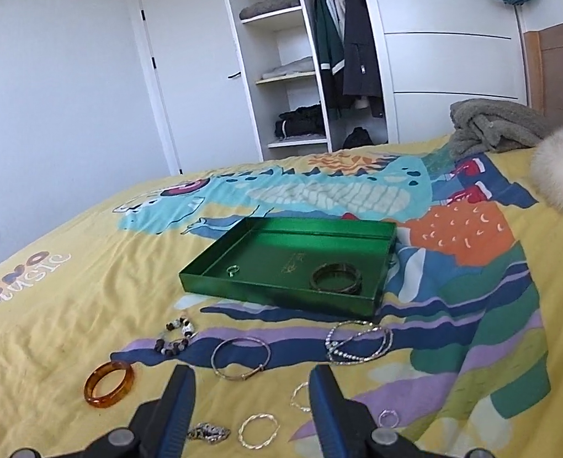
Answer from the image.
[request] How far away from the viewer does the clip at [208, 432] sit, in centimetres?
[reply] Looks like 27.6 cm.
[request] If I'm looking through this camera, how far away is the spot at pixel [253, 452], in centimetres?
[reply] Depth: 25.1 cm.
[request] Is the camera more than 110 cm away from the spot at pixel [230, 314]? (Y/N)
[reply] N.
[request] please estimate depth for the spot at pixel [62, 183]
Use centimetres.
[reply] Around 190.4 cm.
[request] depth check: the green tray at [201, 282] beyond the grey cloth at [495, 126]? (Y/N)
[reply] N.
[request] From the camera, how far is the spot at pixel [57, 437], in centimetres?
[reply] About 27.3 cm from the camera.
